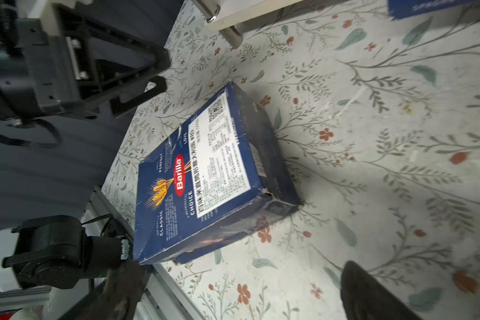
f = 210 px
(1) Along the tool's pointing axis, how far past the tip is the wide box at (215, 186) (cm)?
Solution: 10.2 centimeters
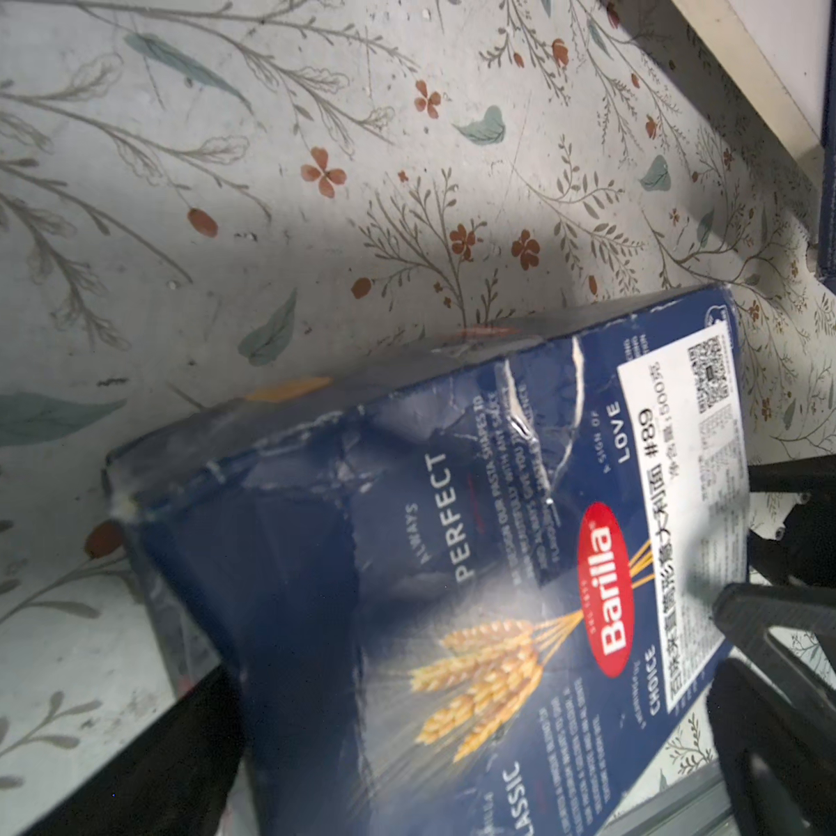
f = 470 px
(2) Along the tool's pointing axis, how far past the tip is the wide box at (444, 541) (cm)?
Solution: 1.9 centimeters
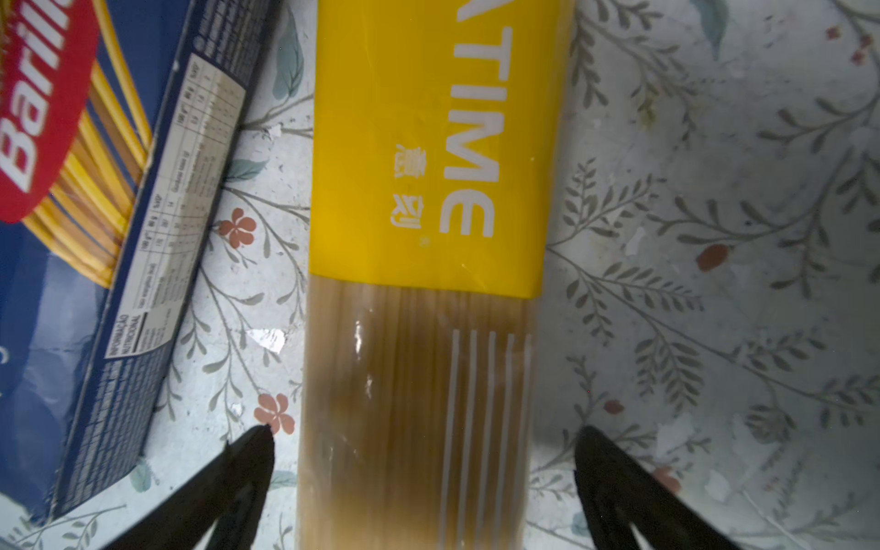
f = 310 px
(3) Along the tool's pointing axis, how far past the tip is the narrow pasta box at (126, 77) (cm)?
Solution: 4.1 centimeters
